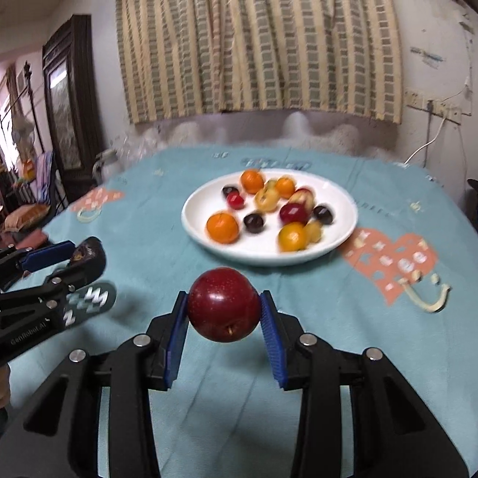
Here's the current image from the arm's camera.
Width of the red apple at (224,304) please. [cm]
Approx. 3.7 centimetres.
what's the real distance the yellow-orange fruit at (292,236) to the red apple at (224,304)
[cm]
Approx. 16.2 centimetres.
For my depth test, please say which of the red apple at (224,304) and the yellow-orange fruit at (292,236) is the farther object.
The yellow-orange fruit.
